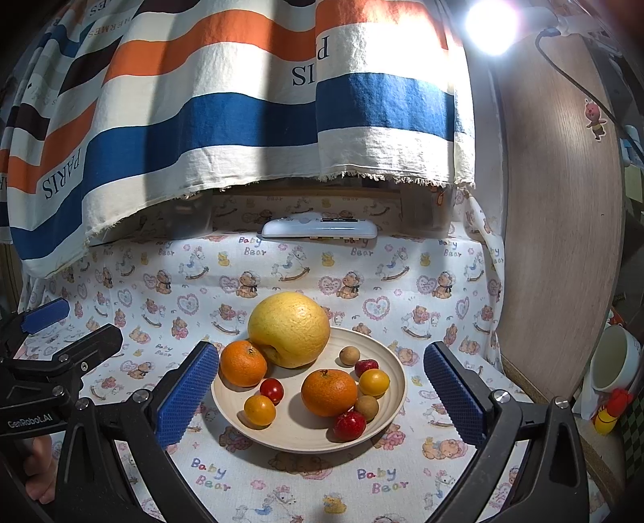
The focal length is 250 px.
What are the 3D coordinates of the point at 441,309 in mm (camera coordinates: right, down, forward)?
(162, 52, 304)

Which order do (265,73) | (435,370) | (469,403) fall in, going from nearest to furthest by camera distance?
(469,403) → (435,370) → (265,73)

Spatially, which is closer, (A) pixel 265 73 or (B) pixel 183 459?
(B) pixel 183 459

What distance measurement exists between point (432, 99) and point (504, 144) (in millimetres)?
169

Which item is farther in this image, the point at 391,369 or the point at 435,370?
the point at 391,369

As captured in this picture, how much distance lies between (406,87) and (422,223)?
0.610ft

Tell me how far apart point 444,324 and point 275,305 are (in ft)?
0.730

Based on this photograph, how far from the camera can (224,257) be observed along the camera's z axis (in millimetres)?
297

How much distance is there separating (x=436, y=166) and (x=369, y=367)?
22.5 cm

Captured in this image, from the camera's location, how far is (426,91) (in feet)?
0.636

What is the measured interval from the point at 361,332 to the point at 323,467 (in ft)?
0.649

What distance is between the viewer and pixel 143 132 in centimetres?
21.1

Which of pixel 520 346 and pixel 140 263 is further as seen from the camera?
pixel 140 263

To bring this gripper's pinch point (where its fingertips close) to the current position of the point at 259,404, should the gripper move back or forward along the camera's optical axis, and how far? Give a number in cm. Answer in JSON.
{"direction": "forward", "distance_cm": 5.2}

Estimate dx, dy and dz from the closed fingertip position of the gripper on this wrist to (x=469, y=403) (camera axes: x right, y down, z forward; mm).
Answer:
(48, 7, -67)

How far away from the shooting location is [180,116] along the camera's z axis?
0.693 ft

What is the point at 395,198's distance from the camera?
415mm

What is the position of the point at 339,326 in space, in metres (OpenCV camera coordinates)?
(0.024, 0.074, 0.330)

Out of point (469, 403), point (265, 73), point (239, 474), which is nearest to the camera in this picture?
point (469, 403)

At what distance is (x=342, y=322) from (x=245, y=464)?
0.726ft

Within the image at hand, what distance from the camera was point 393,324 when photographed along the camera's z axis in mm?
317

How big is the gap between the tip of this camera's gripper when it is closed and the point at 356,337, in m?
0.187

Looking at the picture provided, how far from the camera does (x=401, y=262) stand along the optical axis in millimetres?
311

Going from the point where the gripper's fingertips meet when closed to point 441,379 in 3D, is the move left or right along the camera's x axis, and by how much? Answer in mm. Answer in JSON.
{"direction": "right", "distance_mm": 47}

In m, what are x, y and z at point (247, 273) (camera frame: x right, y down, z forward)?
(-0.094, 0.003, 0.304)

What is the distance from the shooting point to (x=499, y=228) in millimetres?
299

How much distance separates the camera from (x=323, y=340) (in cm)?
25.2
